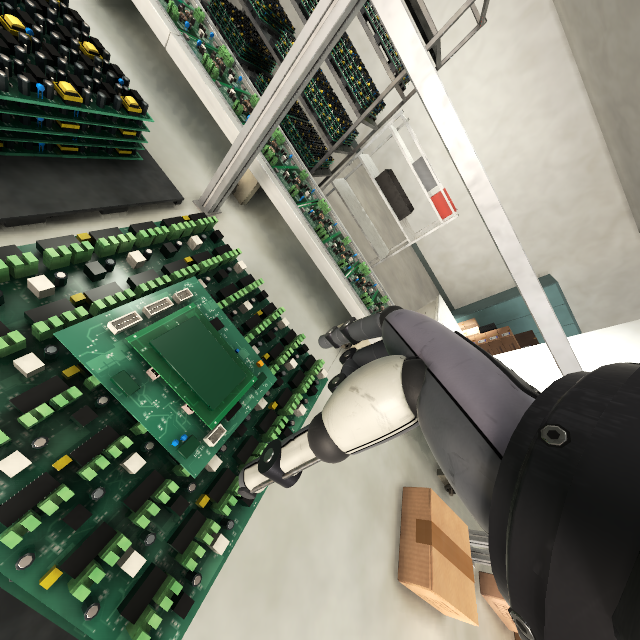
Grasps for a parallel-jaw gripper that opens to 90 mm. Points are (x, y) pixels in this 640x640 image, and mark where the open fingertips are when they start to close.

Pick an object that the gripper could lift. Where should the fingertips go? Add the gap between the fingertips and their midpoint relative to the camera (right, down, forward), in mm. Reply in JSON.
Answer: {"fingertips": [[123, 478], [167, 512]], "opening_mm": 47, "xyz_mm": [-143, 144, 198]}

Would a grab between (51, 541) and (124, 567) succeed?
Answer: Yes

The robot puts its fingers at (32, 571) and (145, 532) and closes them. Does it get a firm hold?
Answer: No

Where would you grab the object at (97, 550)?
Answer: [[56, 531], [121, 579]]

